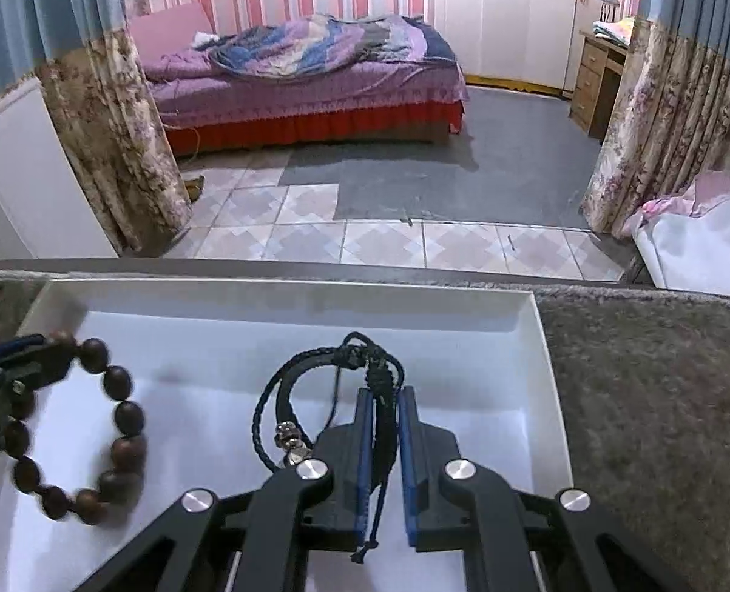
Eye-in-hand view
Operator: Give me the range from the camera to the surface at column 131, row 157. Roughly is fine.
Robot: 118 centimeters from the camera.
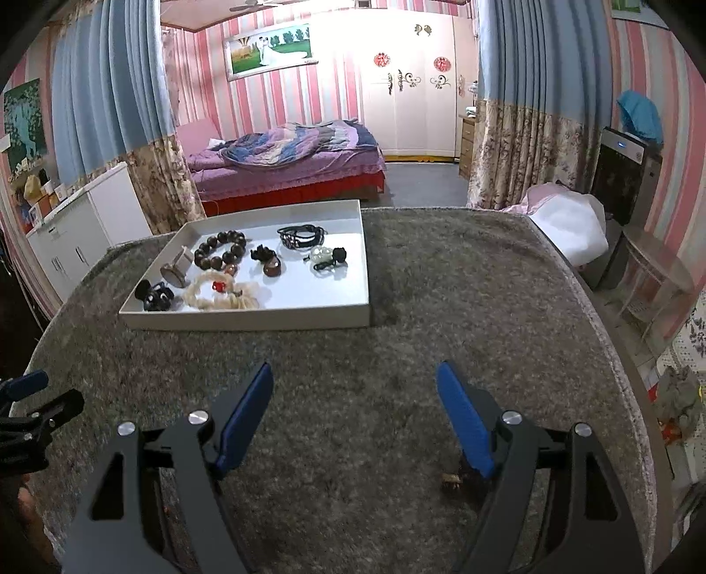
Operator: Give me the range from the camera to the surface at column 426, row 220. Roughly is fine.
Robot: 43 centimeters from the camera.
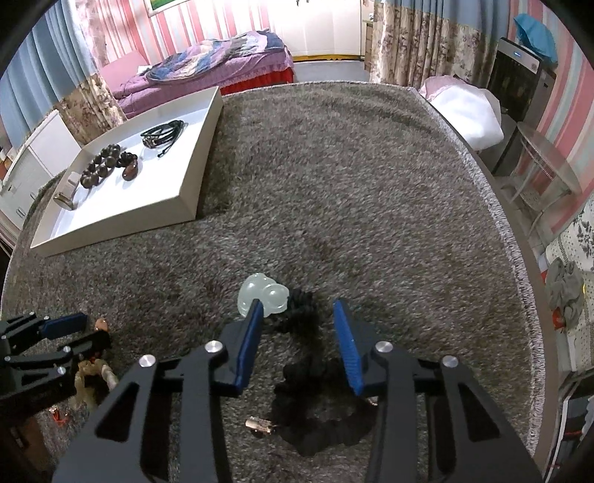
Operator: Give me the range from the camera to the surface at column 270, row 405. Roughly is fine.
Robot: 11 centimeters from the camera.
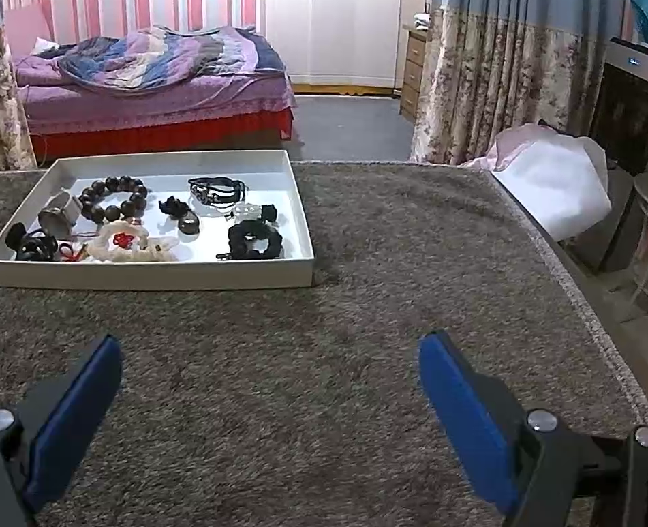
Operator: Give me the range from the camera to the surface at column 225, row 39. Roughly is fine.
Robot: 274 centimeters from the camera.
